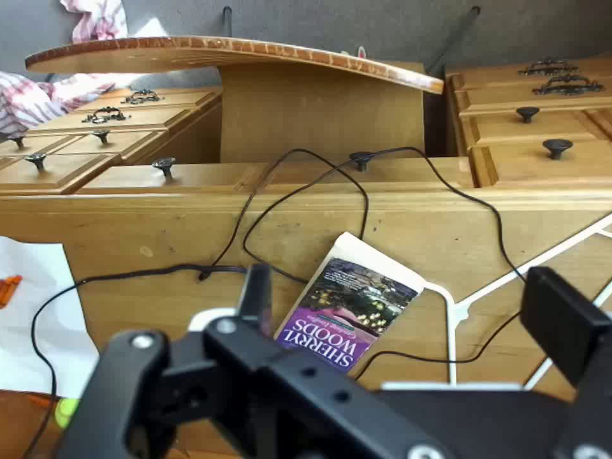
closest to lens, the spot at 41,298 or the spot at 267,247: spot at 267,247
3D distance between the spot at 267,247 and the spot at 542,139 (millimeters): 390
the spot at 41,298 to the spot at 531,303 straight line (millimeters): 700
further back: the spot at 389,199 or the spot at 542,139: spot at 542,139
3D dist the spot at 389,199 to the spot at 169,152 (millimeters): 539
